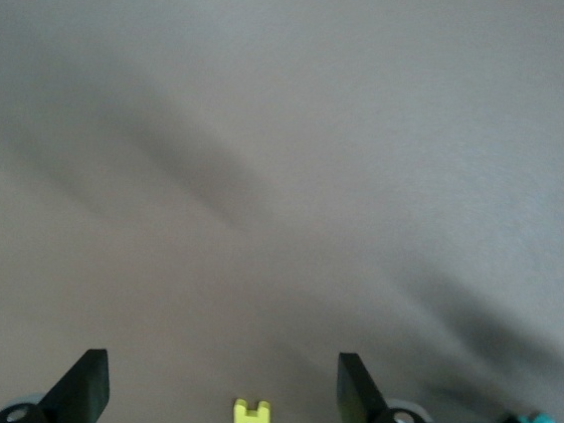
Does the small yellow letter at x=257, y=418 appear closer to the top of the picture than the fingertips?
No.
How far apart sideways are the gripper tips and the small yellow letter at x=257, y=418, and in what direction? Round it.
Approximately 2 centimetres right.
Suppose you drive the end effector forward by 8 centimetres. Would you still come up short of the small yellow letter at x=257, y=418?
Yes
